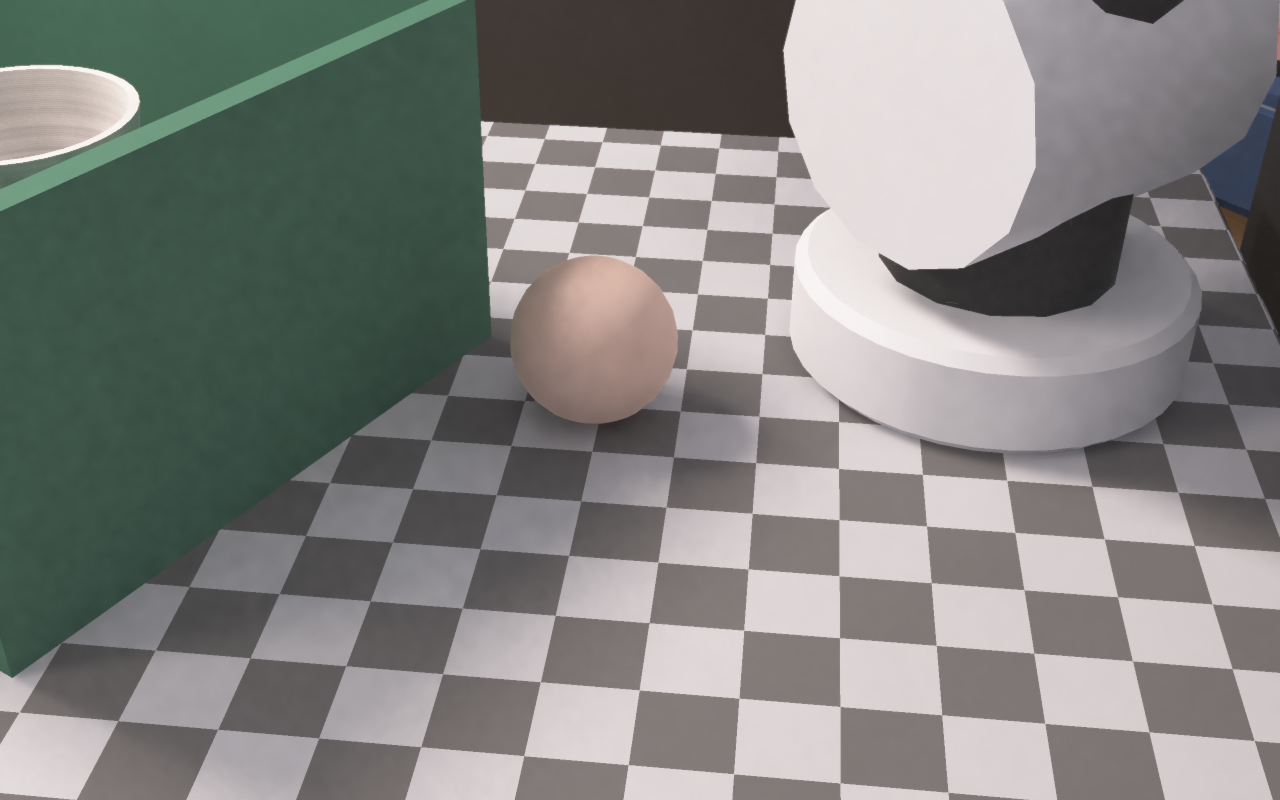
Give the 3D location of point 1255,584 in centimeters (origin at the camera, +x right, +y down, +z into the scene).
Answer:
(17.0, 5.1, 42.6)

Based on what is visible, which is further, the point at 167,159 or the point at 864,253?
the point at 864,253

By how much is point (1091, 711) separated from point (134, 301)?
261 millimetres

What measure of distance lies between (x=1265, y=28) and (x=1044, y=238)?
0.089 meters

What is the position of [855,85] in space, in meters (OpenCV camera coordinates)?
(0.064, -0.093, 0.456)

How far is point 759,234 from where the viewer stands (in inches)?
23.45

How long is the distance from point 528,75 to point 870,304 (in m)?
0.530

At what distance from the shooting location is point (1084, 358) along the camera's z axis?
0.458m

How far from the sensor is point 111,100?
509 mm

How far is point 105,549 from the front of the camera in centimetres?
40.5

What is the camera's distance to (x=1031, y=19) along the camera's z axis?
0.405m

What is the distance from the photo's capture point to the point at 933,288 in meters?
0.482

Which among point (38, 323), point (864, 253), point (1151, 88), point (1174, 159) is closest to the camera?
point (38, 323)

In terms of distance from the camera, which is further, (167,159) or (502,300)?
(502,300)

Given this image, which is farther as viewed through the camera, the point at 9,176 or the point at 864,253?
the point at 864,253

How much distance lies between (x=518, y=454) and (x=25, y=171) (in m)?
0.168

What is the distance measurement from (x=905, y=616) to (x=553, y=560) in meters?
0.098

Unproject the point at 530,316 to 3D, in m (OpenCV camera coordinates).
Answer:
(-0.033, -0.025, 0.462)

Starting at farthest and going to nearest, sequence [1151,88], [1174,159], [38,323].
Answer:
[1174,159]
[1151,88]
[38,323]

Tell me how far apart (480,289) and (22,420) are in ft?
0.593

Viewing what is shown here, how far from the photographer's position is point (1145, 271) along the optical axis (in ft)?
1.647

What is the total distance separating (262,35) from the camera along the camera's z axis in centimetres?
51.0

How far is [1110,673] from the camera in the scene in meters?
0.396
